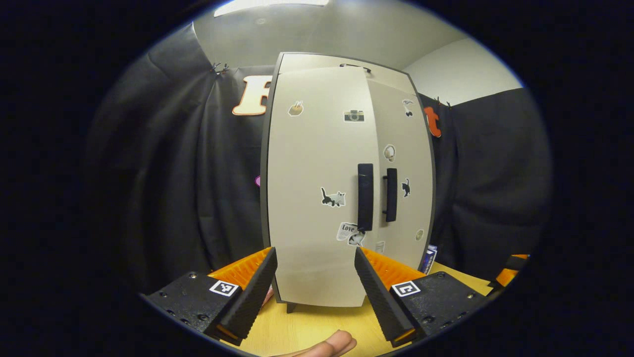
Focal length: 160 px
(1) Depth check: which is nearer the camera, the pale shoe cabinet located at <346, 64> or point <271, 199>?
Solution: point <271, 199>
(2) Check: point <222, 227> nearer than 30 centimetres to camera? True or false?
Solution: False.
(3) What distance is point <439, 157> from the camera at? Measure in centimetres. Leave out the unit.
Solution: 92
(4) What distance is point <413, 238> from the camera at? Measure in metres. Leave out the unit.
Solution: 0.46
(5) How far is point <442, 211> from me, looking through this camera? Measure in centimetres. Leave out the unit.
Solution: 94
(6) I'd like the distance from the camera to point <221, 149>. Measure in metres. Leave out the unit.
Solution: 0.66
